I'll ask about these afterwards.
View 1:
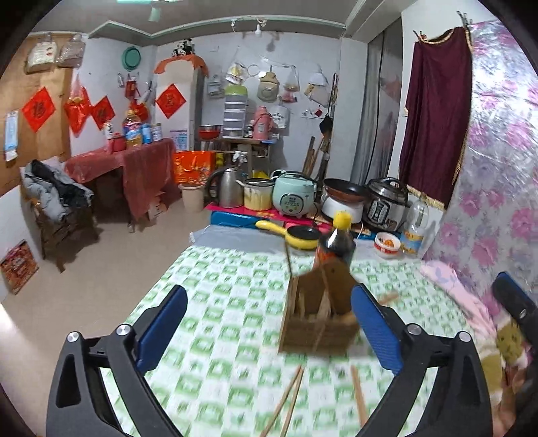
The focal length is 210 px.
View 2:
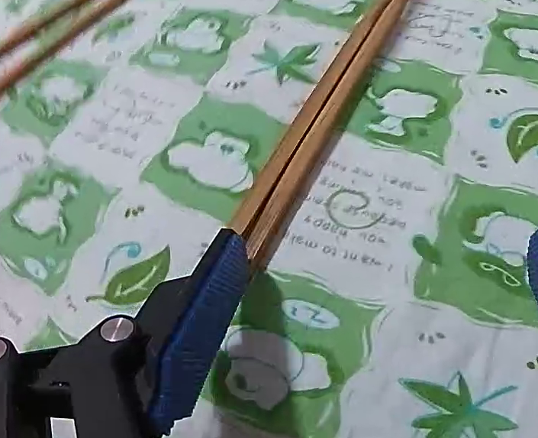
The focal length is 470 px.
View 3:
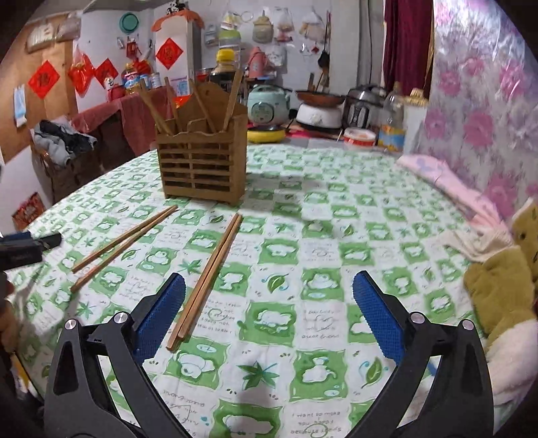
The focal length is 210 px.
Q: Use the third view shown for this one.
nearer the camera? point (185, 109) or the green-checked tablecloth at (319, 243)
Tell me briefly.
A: The green-checked tablecloth at (319, 243) is closer.
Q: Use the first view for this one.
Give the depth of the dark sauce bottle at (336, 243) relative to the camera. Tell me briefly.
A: 0.36 m, roughly.
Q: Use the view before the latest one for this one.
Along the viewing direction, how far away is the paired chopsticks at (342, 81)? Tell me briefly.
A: Around 0.16 m.
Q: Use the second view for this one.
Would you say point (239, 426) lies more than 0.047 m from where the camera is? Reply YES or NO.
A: YES.
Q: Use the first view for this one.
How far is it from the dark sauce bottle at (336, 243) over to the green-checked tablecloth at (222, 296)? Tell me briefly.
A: I get 0.32 m.
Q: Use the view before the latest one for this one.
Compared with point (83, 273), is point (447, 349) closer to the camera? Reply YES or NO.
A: YES.
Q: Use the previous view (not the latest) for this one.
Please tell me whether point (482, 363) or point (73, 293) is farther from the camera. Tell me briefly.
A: It would be point (73, 293).
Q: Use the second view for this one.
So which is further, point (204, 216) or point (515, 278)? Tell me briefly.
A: Point (204, 216) is the more distant one.
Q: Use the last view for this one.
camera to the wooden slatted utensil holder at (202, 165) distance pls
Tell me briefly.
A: The wooden slatted utensil holder at (202, 165) sits about 0.31 m away.
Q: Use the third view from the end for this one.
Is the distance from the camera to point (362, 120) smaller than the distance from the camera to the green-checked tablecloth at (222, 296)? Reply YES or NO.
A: NO.
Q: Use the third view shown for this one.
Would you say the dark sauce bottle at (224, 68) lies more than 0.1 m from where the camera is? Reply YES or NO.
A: YES.
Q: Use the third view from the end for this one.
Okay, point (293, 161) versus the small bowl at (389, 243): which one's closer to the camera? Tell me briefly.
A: The small bowl at (389, 243) sits closer.
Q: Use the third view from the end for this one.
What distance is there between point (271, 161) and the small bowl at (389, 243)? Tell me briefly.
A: I get 1.98 m.
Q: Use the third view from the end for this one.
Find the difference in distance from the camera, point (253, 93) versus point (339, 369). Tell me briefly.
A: Something like 1.74 m.
